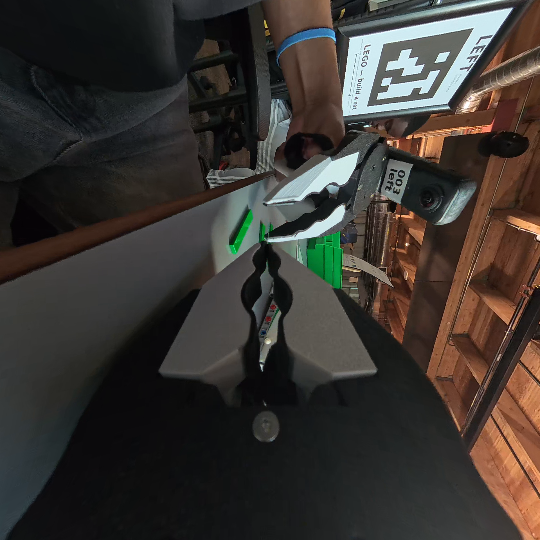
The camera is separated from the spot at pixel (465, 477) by 1.8 in.
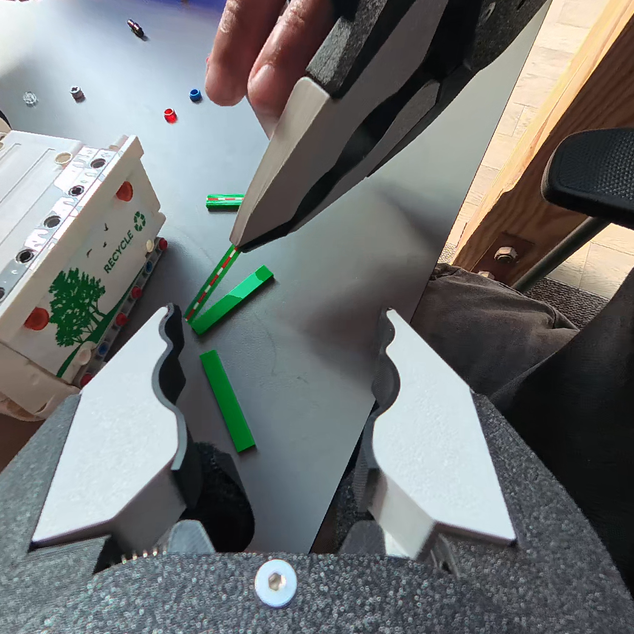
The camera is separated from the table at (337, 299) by 6.8 in.
